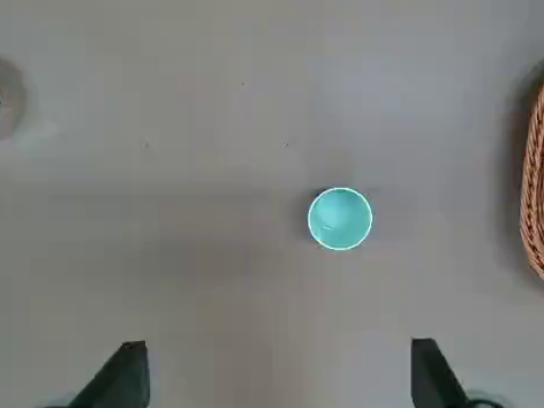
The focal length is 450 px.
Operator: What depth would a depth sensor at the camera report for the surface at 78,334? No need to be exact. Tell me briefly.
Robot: Around 677mm.
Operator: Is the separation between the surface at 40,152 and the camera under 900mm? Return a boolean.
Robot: True
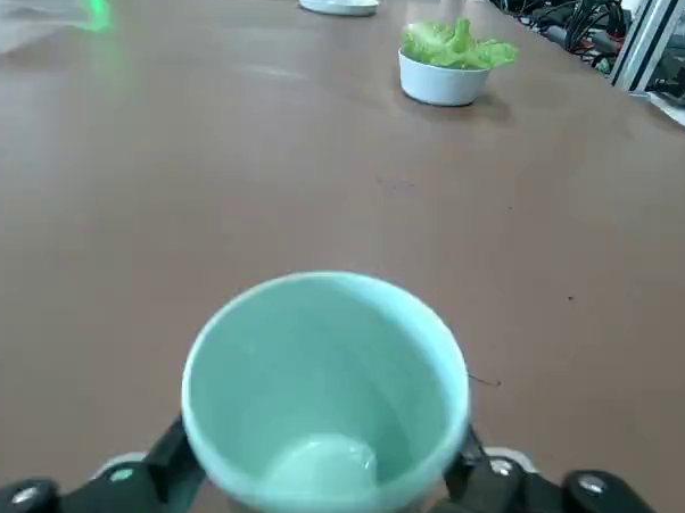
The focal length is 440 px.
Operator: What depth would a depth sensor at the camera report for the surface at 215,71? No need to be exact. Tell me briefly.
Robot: Around 573mm.
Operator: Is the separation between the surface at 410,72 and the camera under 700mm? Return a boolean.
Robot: True
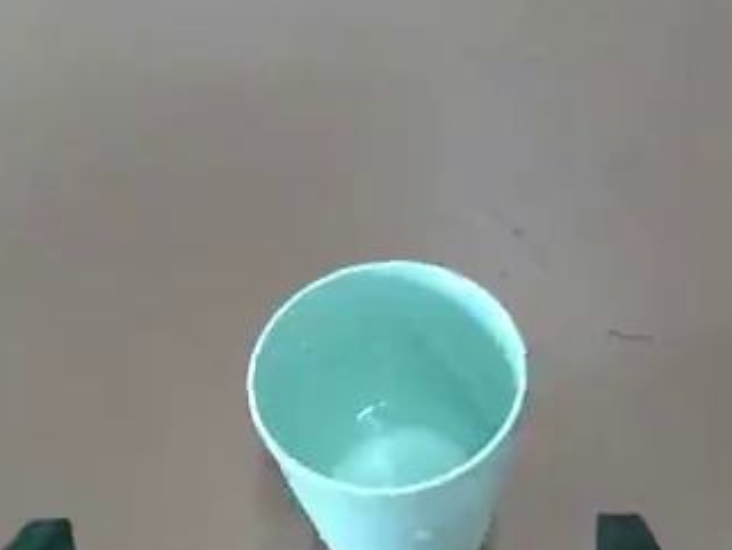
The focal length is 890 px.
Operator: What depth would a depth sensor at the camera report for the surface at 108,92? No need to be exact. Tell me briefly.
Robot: Around 490mm.
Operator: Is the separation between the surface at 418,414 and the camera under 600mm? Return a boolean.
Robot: True
